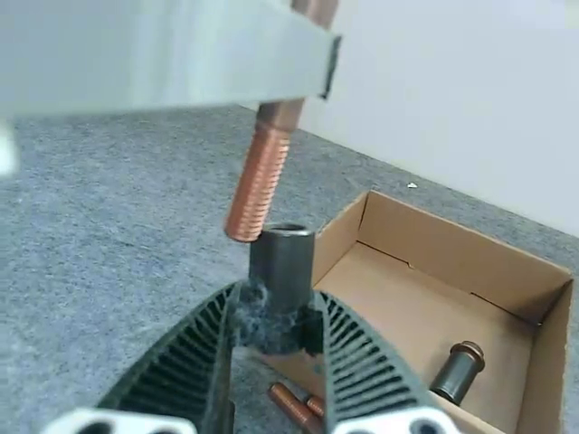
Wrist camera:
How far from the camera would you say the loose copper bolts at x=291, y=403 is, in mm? 220mm
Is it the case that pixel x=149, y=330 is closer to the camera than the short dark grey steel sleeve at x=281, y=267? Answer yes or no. no
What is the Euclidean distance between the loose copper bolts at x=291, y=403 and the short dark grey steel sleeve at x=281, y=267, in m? 0.144m
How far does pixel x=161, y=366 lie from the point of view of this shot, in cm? 8.6cm
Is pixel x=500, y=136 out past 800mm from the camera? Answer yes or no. no
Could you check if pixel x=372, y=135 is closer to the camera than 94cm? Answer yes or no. yes
